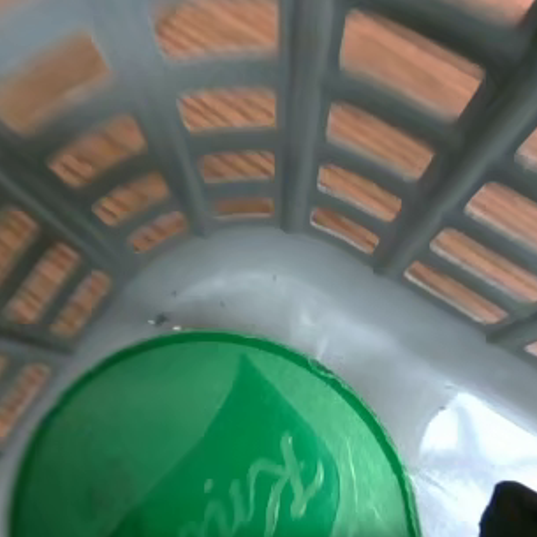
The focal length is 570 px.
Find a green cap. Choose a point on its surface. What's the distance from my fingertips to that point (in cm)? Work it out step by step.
Where the fingertips would meet: pixel (200, 507), depth ≈ 9.5 cm
Green cap: pixel (213, 504), depth ≈ 9.0 cm
Forward = object depth - fingertip depth = 9.0 - 9.5 = -0.5 cm
Right of the fingertips ≈ 0.2 cm
Down from the fingertips ≈ -0.2 cm
Distance = √(forward² + right² + down²) = √((-0.5)² + 0.2² + (-0.2)²) = 0.6 cm
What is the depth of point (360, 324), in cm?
17.1
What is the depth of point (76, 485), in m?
0.094
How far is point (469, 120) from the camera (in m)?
0.086
